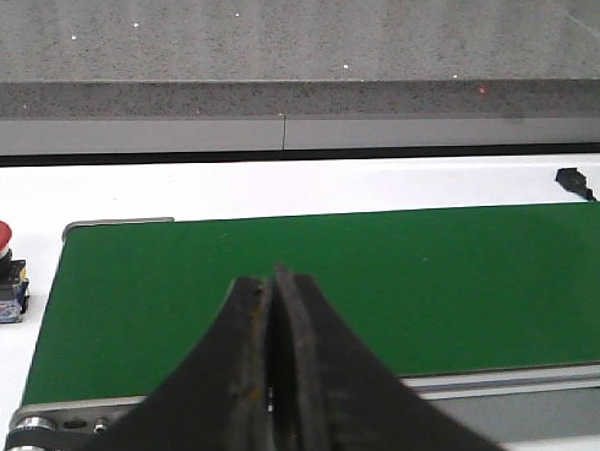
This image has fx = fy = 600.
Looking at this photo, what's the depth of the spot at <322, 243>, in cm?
43.6 centimetres, roughly.
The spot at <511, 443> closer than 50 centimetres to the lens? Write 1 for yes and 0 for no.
1
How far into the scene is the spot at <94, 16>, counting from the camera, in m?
Around 0.700 metres.
